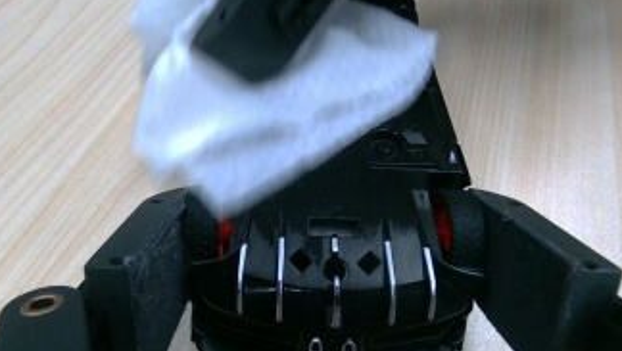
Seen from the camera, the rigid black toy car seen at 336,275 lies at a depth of 7.6 centimeters.
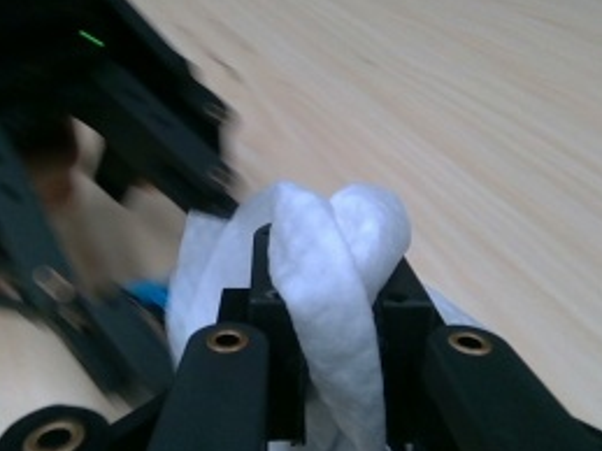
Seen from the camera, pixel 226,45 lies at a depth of 33.8 centimeters.
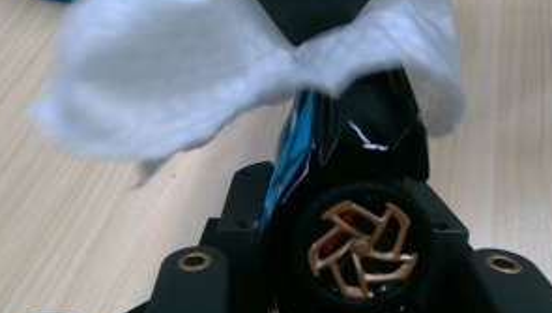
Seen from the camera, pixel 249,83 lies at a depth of 8.5 centimeters.
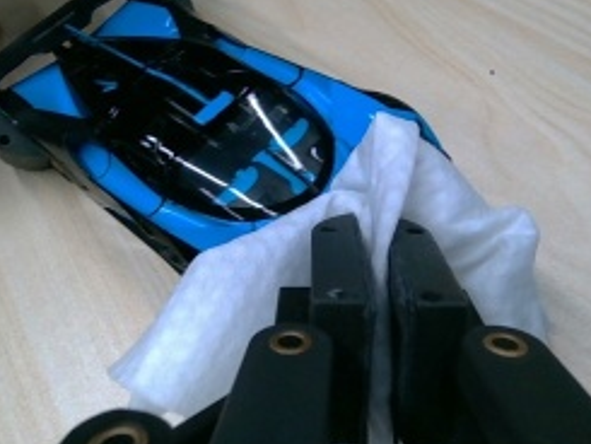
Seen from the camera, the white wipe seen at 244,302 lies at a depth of 9.0 centimeters.
